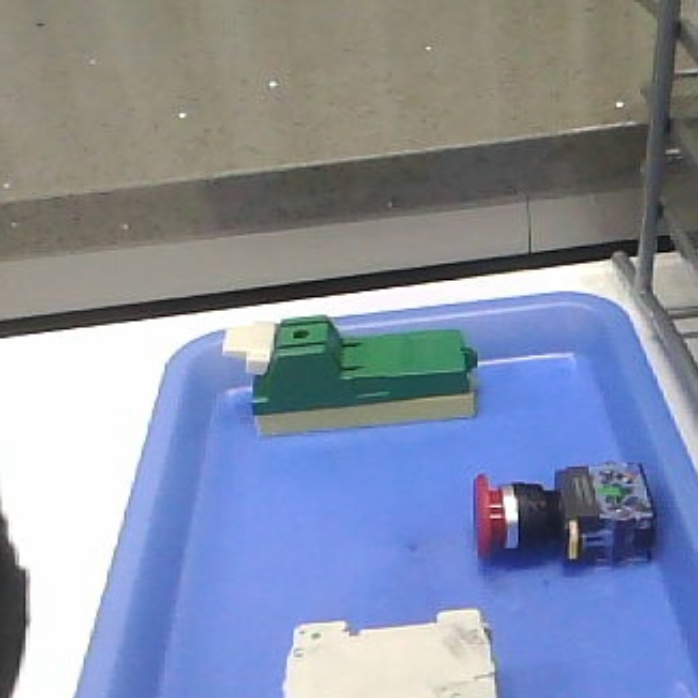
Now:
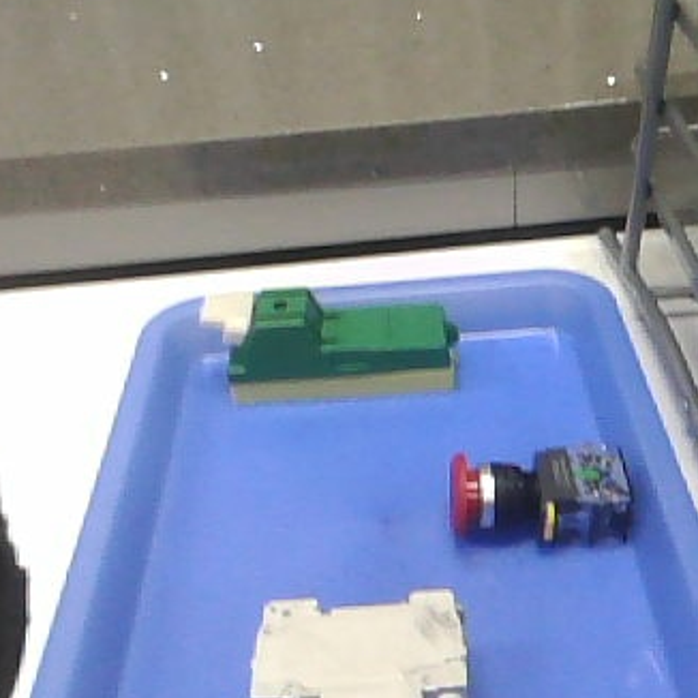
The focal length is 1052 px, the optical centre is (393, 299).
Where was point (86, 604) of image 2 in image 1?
[119, 633]
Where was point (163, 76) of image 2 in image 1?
[181, 115]
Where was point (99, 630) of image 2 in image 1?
[132, 658]
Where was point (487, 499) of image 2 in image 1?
[510, 520]
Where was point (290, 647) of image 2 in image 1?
[320, 669]
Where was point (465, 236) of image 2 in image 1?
[482, 262]
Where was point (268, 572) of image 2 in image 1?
[297, 598]
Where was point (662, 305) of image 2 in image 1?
[679, 325]
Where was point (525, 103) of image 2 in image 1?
[536, 130]
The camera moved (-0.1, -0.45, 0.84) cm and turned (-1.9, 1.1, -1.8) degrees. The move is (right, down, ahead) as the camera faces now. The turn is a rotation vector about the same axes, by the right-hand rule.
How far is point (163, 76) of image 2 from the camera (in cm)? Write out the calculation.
In image 1: (181, 115)
Lens distortion: small
With the camera's turn undone = (181, 115) rotated by (1.9, -1.1, 1.8) degrees = (165, 71)
Shift in y = 71 - 76 = -5 px, too small to triangulate
Estimated depth ≈ 70.2 cm
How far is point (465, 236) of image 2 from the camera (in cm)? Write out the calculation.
In image 1: (482, 262)
Lens distortion: small
With the camera's turn undone = (482, 262) rotated by (1.9, -1.1, 1.8) degrees = (463, 230)
Shift in y = 230 - 236 = -6 px, too small to triangulate
Estimated depth ≈ 67.1 cm
